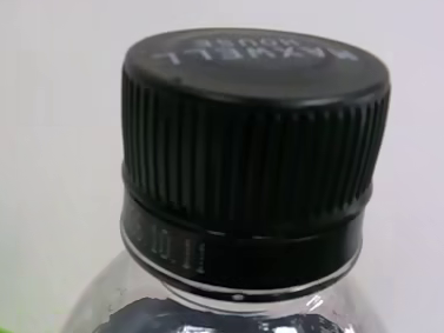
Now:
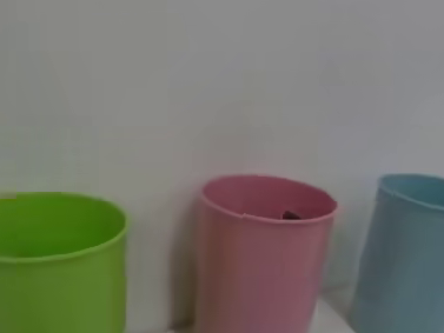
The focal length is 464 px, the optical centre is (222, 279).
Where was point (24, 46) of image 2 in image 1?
[13, 159]
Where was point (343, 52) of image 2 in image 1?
[369, 265]
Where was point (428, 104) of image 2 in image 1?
out of view
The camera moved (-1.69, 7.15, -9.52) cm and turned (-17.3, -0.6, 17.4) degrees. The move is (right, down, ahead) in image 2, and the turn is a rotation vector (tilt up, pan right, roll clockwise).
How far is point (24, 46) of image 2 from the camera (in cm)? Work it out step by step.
In image 1: (13, 159)
Lens distortion: small
Without the rotation = (13, 159) rotated by (17.3, 0.6, -17.4) degrees = (-56, 75)
Shift in x = -56 - 24 = -80 px
Pixels from centre = -56 - 222 = -278 px
Depth = (focal length * move right - pixels from centre * move ahead) / shift = (464 * (-1.69) - (-278) * (-9.52)) / (-80) = (-784.16 - 2646.56) / (-80) = -3430.72 / (-80) = 42.9 cm
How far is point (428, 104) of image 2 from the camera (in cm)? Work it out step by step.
In image 1: out of view, so can't triangulate
Depth ~ 70.3 cm
